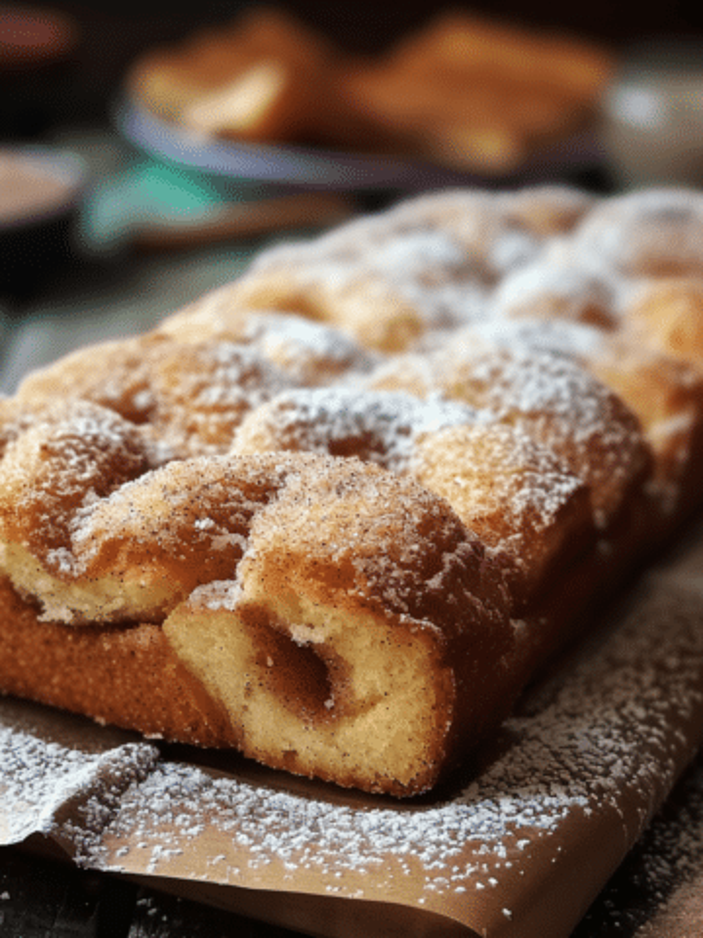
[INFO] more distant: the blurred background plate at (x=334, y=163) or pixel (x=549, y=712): blurred background plate at (x=334, y=163)
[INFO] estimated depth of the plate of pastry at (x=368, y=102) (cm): 89
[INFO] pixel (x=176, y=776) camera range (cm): 48
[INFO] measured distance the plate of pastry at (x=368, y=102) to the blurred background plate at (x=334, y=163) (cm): 7
